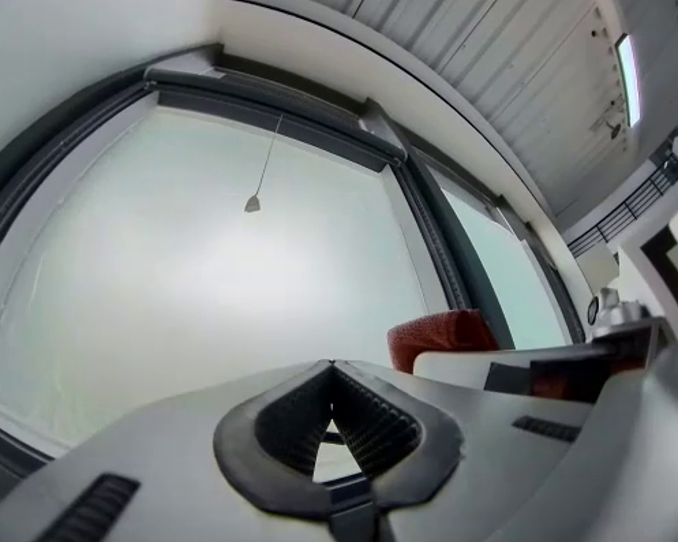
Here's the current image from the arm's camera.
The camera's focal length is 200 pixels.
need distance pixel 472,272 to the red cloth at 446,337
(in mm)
Around 381 mm.
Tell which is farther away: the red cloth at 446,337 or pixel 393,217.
Pixel 393,217.
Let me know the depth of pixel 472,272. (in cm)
Looks like 41.3 cm.
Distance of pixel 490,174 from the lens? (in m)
1.576 m from the camera.
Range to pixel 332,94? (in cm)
About 96.1 cm from the camera.
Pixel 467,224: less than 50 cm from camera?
no
